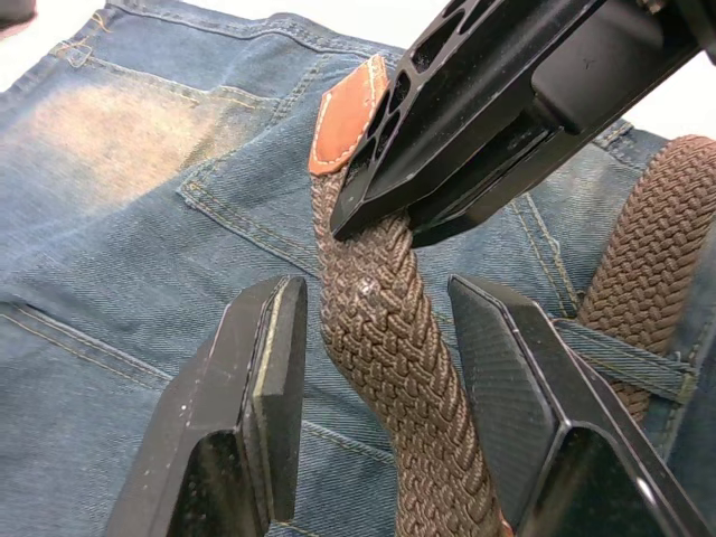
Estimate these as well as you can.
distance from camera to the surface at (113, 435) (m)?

0.190m.

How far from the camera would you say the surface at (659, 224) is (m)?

0.177m.

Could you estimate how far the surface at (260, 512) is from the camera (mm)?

65mm.

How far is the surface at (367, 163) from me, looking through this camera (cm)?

10.4cm.

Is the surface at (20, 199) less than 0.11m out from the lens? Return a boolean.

False

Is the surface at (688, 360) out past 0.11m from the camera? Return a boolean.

True

